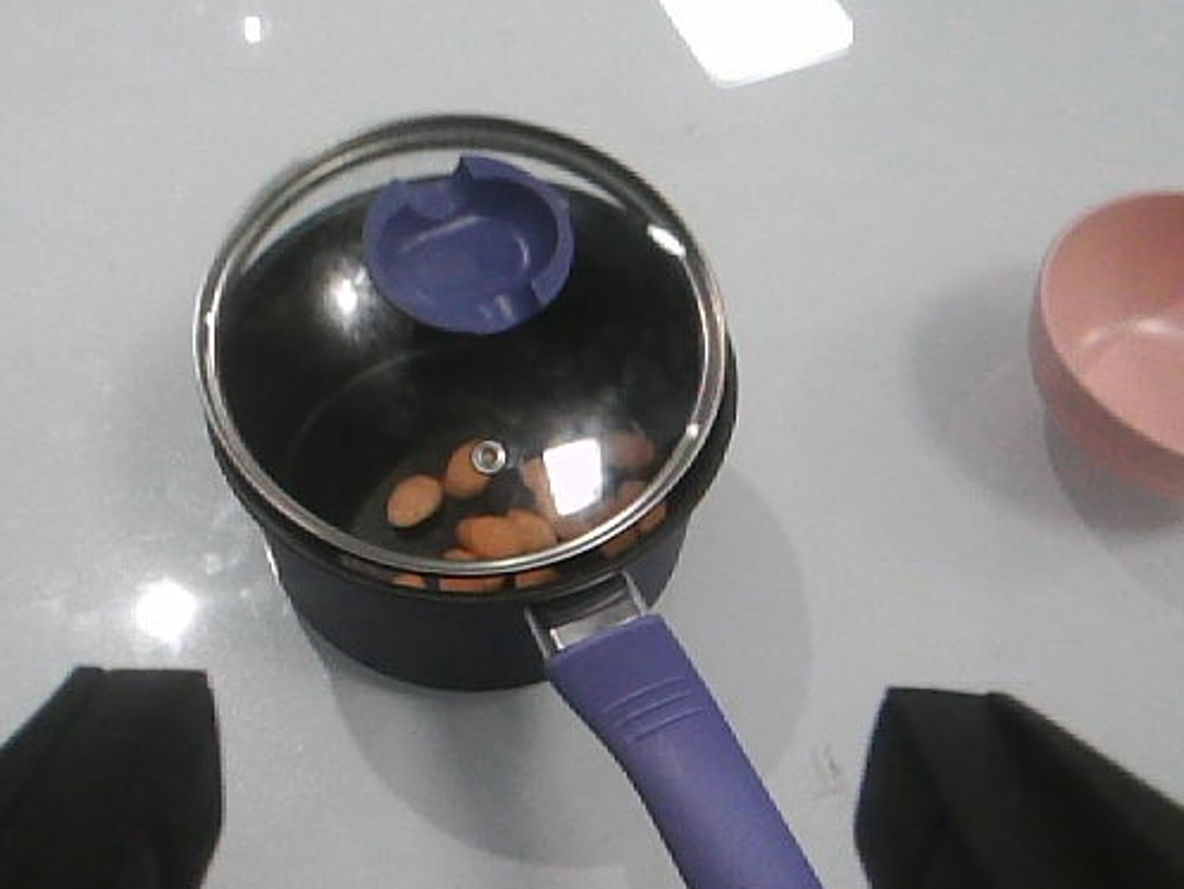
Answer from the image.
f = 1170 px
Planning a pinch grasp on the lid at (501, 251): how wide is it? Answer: approximately 6.7 in
